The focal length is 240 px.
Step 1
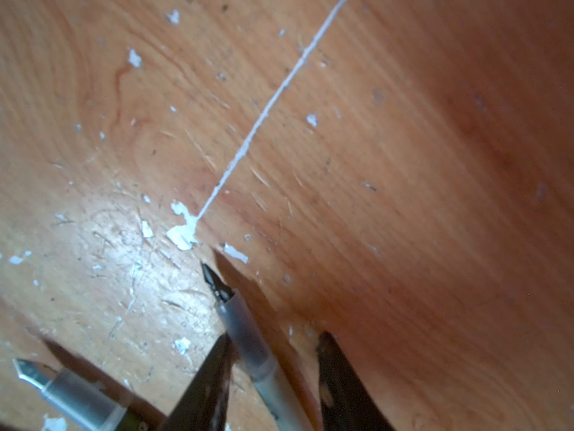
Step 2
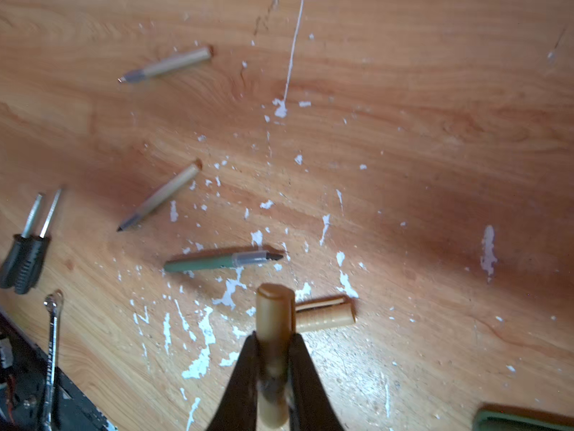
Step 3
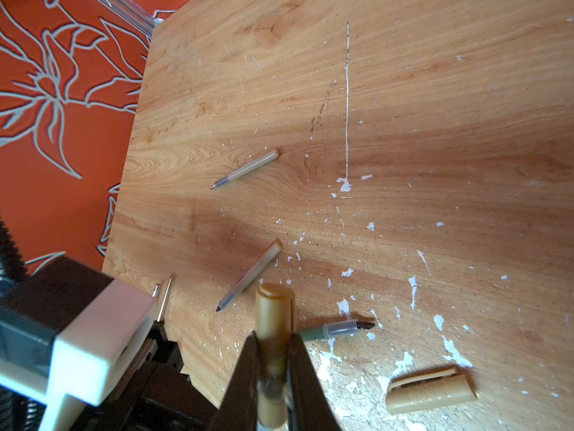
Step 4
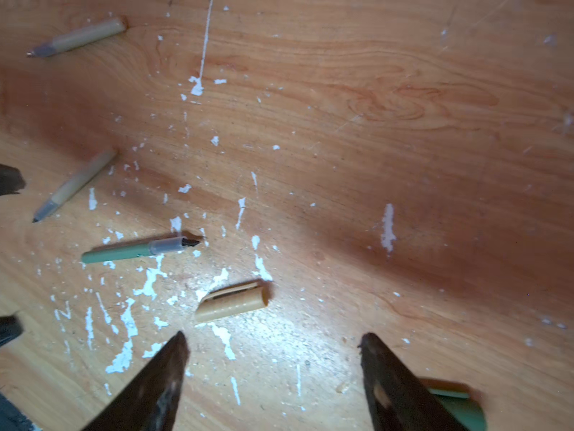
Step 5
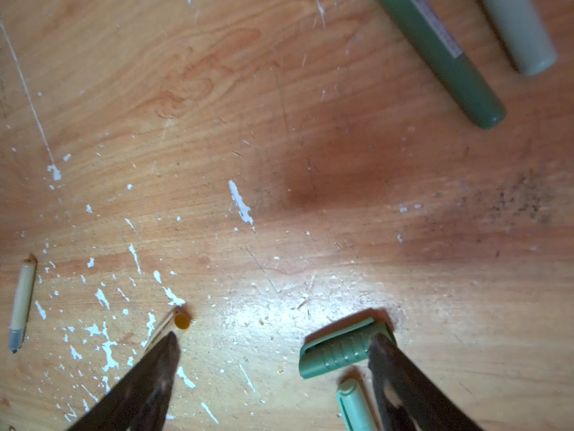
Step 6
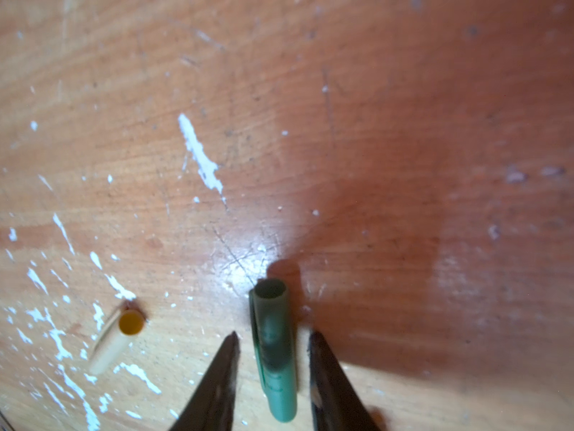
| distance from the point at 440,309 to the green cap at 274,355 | 2 inches |
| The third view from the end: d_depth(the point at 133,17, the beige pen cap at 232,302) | 1 inch |
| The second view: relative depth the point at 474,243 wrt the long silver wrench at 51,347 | -5 inches |
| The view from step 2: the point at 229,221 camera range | 9 inches |
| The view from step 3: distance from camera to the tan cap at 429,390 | 7 inches |
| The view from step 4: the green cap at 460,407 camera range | 6 inches |
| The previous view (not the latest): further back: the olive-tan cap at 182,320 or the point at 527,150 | the olive-tan cap at 182,320 |
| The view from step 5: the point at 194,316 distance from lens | 7 inches |
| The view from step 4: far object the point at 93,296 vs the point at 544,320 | the point at 93,296 |
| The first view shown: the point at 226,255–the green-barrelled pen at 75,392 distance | 3 inches |
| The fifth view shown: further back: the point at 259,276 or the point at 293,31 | the point at 259,276 |
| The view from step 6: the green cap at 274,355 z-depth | 4 inches |
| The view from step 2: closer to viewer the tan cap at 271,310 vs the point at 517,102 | the tan cap at 271,310 |
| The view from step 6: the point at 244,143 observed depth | 3 inches |
